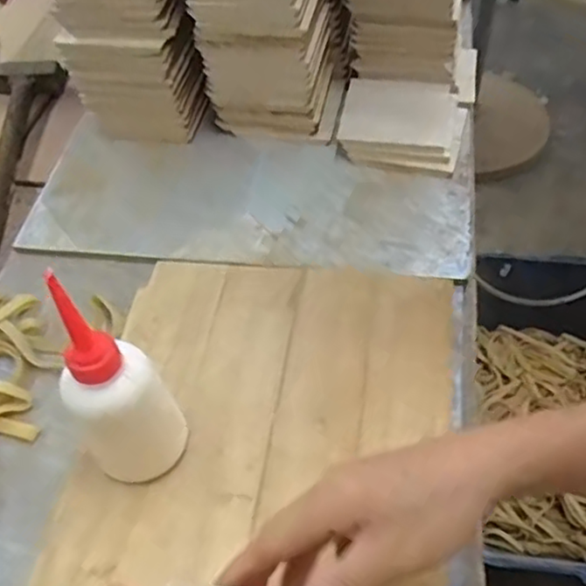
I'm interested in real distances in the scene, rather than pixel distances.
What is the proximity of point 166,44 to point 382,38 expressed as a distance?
0.662 ft

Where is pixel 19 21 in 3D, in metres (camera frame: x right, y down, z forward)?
(-0.323, -0.321, 0.836)

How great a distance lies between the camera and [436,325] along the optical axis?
51.9cm

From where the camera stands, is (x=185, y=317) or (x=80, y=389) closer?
(x=80, y=389)

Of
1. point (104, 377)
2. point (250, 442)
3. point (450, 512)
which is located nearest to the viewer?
point (450, 512)

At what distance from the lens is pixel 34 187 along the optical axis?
2.246 ft

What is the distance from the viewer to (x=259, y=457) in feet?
1.49

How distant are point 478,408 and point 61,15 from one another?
34.70 inches

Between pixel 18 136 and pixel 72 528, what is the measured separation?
430 mm

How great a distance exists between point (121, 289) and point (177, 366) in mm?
102

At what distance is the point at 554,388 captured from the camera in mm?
1191

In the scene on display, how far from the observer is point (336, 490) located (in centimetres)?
30.4

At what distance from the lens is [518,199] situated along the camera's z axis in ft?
5.21

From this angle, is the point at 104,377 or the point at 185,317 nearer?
the point at 104,377

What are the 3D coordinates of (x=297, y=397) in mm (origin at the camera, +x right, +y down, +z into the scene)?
(4, 76, 478)

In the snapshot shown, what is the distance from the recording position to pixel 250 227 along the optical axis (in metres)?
0.60

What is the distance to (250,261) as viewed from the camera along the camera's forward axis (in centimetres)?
58.1

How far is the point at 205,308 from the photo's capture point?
541 mm

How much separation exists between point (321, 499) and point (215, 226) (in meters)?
0.35

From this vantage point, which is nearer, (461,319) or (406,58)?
(461,319)

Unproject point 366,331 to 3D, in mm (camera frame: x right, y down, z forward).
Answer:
(56, 29, 510)

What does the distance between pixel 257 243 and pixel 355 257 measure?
8.8 cm

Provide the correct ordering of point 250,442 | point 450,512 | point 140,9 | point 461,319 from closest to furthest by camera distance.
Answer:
point 450,512 → point 250,442 → point 461,319 → point 140,9
